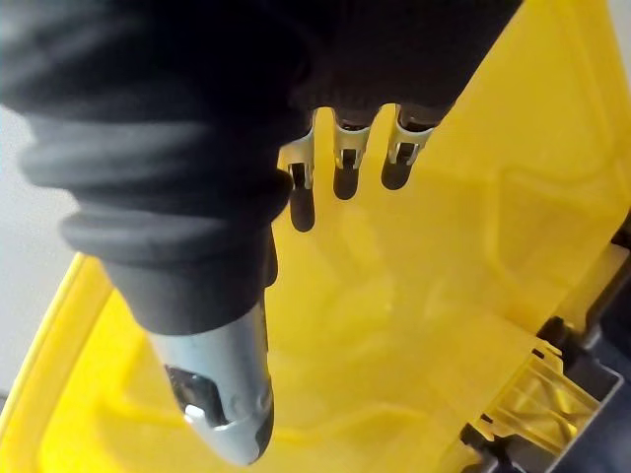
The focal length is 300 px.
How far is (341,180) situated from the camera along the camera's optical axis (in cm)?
15.6

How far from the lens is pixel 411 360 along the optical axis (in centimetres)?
26.2

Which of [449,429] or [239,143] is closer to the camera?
[239,143]

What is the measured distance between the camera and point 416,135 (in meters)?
0.113

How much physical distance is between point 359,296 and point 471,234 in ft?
0.361

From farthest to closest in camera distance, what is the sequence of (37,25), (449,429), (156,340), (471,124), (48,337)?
(449,429), (471,124), (48,337), (156,340), (37,25)

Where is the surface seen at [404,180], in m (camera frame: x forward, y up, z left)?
(0.151, 0.033, -0.050)

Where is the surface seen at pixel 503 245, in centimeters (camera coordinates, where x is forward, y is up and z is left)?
(25.9, 0.0, -17.2)

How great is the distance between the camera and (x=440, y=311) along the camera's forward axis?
26.1cm

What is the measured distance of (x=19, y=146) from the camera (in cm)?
14.1

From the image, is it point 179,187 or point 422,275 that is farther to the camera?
point 422,275

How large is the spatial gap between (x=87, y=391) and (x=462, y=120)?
297 mm

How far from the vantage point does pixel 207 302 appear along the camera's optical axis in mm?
51

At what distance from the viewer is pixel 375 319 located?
243mm

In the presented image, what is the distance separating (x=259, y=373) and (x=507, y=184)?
0.262 metres

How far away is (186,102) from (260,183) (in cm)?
1.6

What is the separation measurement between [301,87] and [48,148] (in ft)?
0.132

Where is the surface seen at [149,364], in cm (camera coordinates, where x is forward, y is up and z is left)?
(17.9, -7.1, 9.4)

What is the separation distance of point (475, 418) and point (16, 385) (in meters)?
0.341

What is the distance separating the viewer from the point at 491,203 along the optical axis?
0.804 ft

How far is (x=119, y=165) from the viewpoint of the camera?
4.2 centimetres

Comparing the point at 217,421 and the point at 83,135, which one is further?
the point at 217,421

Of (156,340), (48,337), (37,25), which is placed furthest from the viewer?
(48,337)
